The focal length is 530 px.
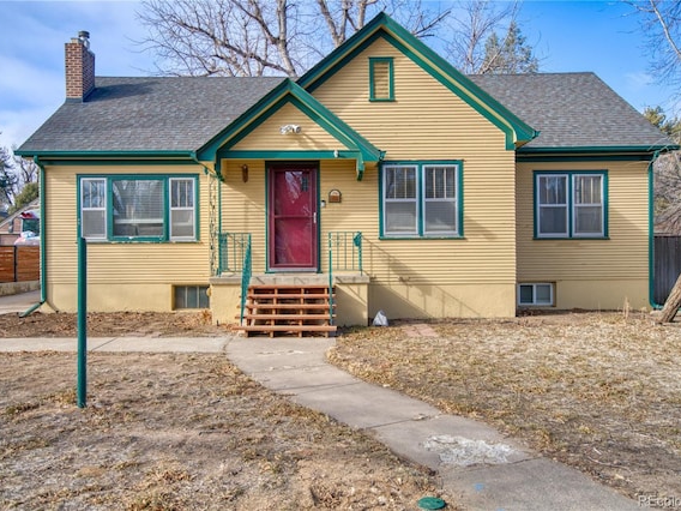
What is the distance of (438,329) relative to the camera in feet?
32.1

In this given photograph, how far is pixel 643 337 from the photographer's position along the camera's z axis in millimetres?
8745

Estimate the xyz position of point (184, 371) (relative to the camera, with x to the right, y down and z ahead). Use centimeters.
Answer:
(-193, 142, 649)

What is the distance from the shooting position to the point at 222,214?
11.1m

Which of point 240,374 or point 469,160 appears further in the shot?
point 469,160

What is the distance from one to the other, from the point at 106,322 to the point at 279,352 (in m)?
4.85

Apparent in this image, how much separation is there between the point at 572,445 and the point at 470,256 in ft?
23.8

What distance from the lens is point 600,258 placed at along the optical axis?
483 inches

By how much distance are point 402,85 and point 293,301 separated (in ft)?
16.5

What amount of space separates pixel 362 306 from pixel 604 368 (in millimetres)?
4557

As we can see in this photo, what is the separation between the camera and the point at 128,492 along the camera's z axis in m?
3.21

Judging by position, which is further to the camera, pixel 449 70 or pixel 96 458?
pixel 449 70

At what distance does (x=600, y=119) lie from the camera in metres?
12.9

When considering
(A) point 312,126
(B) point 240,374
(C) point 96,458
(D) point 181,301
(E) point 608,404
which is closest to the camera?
(C) point 96,458

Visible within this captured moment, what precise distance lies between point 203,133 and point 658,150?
10.2 metres

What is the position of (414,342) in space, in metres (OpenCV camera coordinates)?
(1.17, 1.39, 8.45)

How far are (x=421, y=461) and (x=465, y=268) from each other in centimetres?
773

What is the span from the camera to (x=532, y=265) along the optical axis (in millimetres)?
12284

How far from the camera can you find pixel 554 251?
1227 cm

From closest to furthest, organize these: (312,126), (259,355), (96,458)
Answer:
(96,458), (259,355), (312,126)

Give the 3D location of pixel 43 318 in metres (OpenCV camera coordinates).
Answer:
(-6.29, 1.33, 11.11)

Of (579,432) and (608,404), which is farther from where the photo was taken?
(608,404)

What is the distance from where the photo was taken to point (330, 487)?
3281 mm
